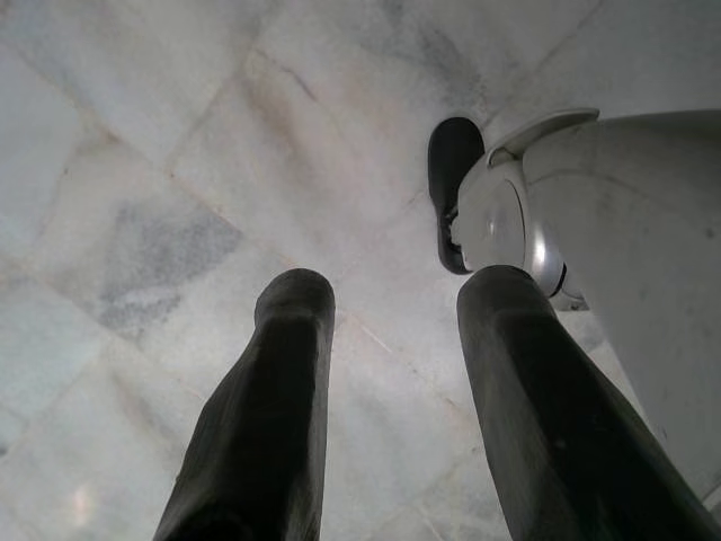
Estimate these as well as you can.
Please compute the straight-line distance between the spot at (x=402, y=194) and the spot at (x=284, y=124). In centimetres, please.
17.1 cm
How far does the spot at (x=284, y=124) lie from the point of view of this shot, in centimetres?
56.9 cm
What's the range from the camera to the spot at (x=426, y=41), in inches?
21.0 in
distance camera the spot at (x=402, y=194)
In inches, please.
22.8 in
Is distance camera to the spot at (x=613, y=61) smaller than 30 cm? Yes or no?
no
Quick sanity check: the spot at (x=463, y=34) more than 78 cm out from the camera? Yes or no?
no
